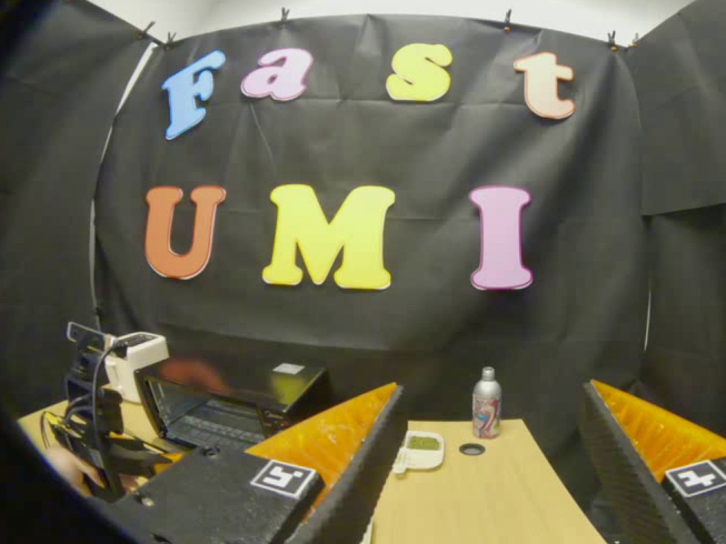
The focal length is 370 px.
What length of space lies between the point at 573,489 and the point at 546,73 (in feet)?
4.96

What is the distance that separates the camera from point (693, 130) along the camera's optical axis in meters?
0.52

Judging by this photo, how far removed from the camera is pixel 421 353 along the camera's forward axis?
35.03 inches

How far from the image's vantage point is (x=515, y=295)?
0.84 metres

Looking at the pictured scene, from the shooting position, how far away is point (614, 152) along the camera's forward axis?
761mm

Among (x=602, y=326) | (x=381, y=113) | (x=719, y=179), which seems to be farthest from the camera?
(x=381, y=113)

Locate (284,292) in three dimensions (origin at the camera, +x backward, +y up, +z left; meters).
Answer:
(-0.953, -0.063, 0.217)

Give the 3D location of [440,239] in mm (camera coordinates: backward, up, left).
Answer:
(-875, 93, -193)

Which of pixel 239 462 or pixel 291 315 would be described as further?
pixel 291 315

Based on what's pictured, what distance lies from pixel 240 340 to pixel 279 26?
1135 mm

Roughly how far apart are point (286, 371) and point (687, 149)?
1.12 metres

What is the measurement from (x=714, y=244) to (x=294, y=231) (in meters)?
1.04

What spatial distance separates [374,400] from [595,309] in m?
0.88

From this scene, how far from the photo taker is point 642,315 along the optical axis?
0.74 meters

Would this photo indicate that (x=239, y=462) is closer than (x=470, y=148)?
Yes

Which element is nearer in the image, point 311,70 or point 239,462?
point 239,462

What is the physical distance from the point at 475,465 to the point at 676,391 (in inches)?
21.18

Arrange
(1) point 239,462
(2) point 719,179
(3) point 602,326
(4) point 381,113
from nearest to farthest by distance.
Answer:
(1) point 239,462
(2) point 719,179
(3) point 602,326
(4) point 381,113

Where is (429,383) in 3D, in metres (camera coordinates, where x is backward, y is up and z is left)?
(-0.889, -0.333, -0.157)

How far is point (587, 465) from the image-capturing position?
0.81 metres

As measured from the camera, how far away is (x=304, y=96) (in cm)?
94.2

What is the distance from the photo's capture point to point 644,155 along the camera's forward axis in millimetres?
721

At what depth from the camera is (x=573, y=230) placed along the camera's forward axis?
2.663ft
